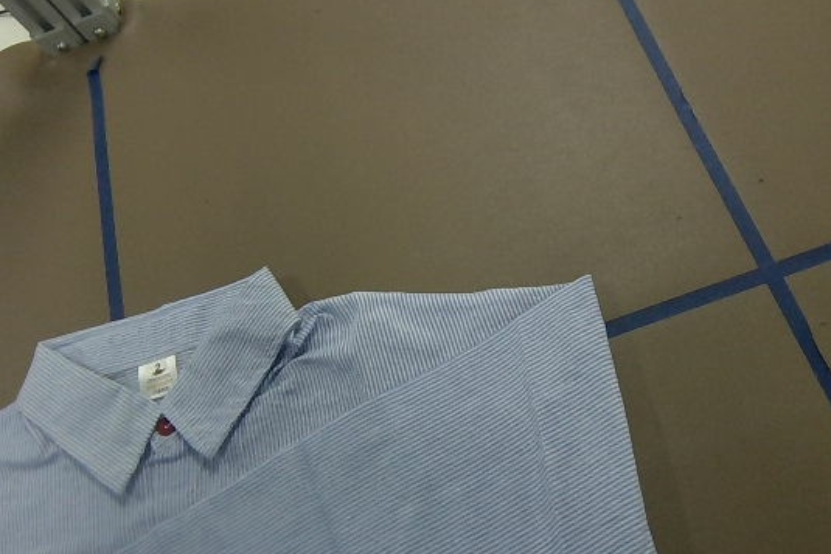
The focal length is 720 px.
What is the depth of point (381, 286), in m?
0.45
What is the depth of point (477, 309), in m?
0.43
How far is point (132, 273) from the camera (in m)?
0.49
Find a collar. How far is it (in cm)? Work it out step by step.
Position in the image: (101, 421)
Opposite edges: (40, 431), (278, 352)
Apparent span = sqrt((278 - 40)**2 + (431 - 352)**2) = 251 px
Physical span ~ 15.9 cm
Distance = focal length * physical span / apparent span = 720 * 15.9 / 251 = 45.6 cm
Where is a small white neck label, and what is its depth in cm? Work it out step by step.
Position in the image: (159, 374)
Opposite edges: (157, 360), (157, 399)
Apparent span = 399 - 360 = 39 px
Physical span ~ 2.5 cm
Distance = focal length * physical span / apparent span = 720 * 2.5 / 39 = 46.2 cm
